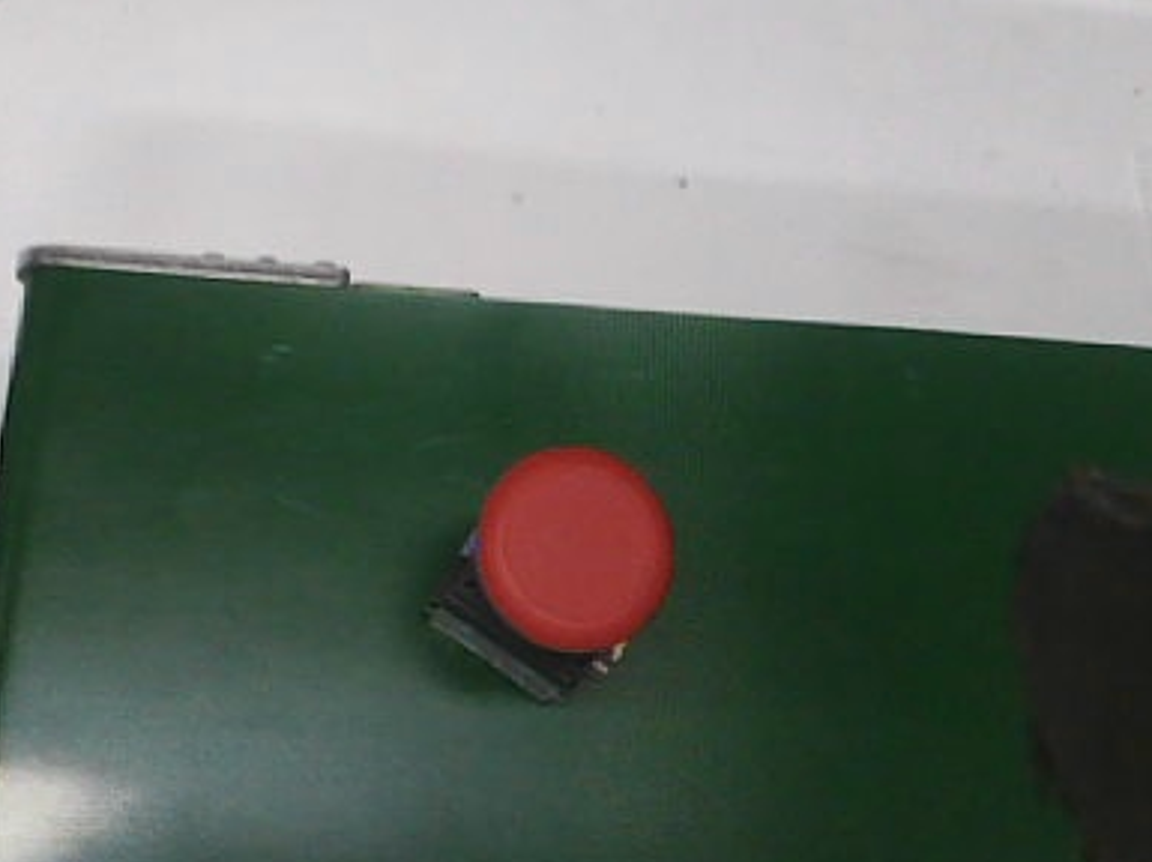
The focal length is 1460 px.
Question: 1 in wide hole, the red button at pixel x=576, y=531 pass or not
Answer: no

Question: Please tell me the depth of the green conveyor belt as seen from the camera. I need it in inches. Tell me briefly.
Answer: About 12.6 in.

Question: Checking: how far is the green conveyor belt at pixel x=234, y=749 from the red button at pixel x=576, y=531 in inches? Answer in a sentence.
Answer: It comes to 4.1 in.

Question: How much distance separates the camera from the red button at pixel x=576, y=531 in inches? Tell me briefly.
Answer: Estimated at 10.6 in.

